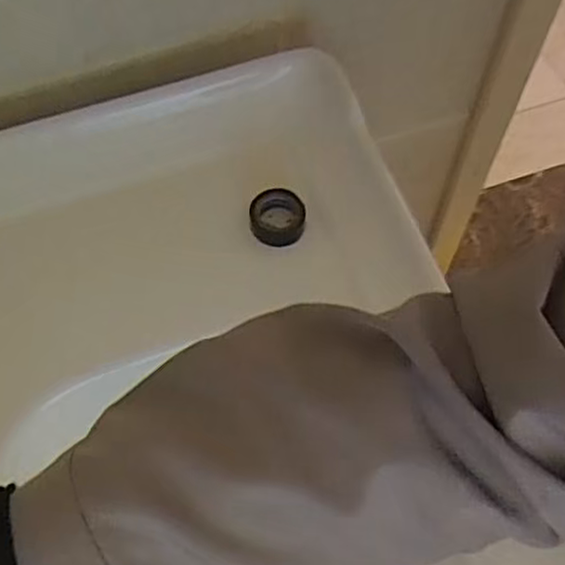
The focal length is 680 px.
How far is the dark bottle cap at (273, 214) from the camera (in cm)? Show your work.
Opposite edges: (278, 187), (278, 248)
Real size ≈ 4.9 cm
Apparent size = 248 - 187 = 61 px
Distance from the camera = focal length · real size / apparent size = 680 · 4.9 / 61 = 54.6 cm
